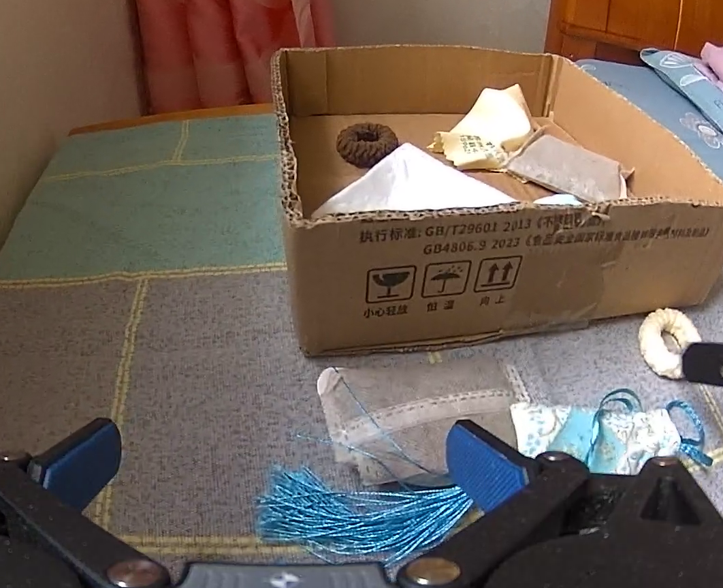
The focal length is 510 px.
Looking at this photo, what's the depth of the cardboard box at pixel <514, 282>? Roughly 22.2 centimeters.
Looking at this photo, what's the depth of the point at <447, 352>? Roughly 24.2 centimeters.
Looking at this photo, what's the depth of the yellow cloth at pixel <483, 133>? Roughly 35.8 centimeters.
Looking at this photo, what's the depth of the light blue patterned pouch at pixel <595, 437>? Roughly 18.3 centimeters.
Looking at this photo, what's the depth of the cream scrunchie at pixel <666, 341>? Roughly 25.5 centimeters.
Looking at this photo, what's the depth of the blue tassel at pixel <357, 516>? Roughly 17.7 centimeters.
